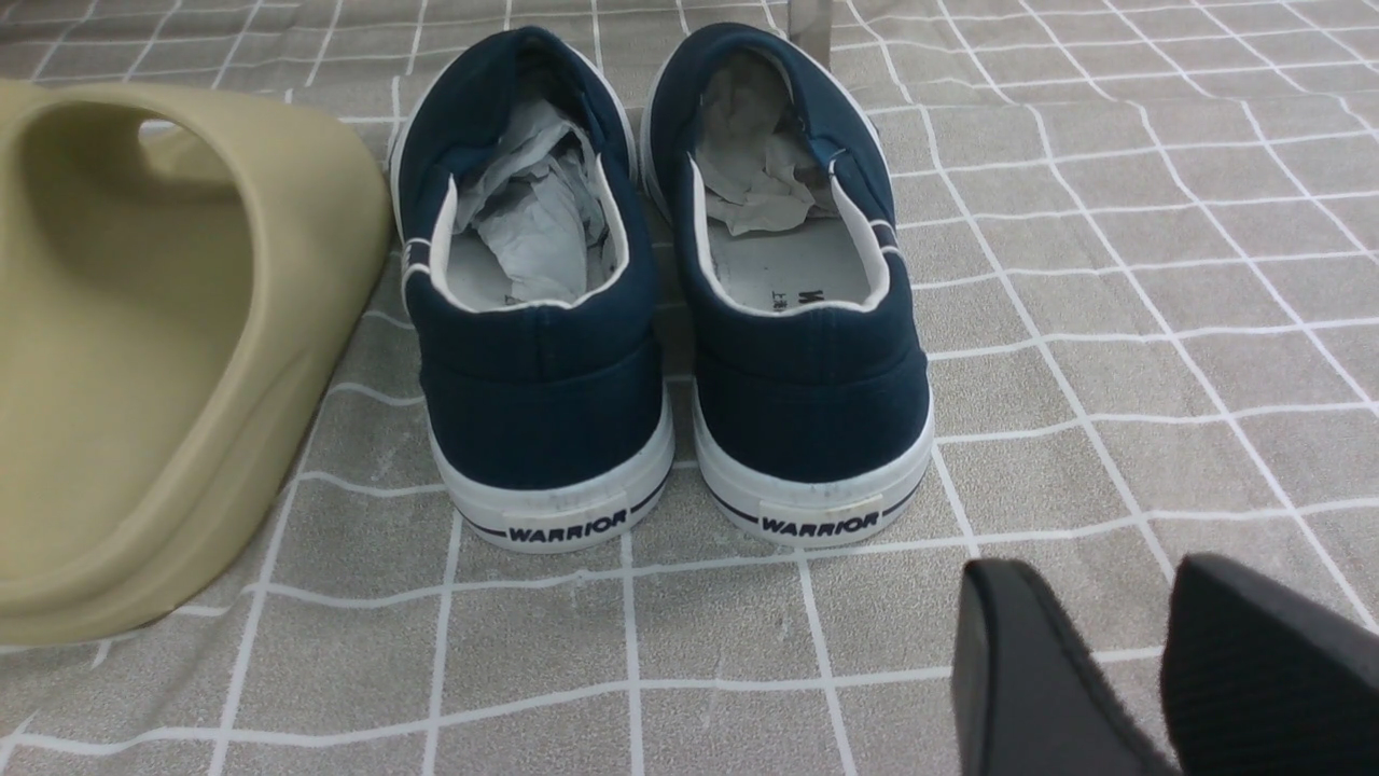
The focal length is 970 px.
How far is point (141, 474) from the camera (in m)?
0.314
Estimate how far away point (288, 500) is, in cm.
31.2
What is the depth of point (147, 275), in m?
0.357
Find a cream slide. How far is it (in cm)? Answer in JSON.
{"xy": [194, 235], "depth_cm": 36.9}
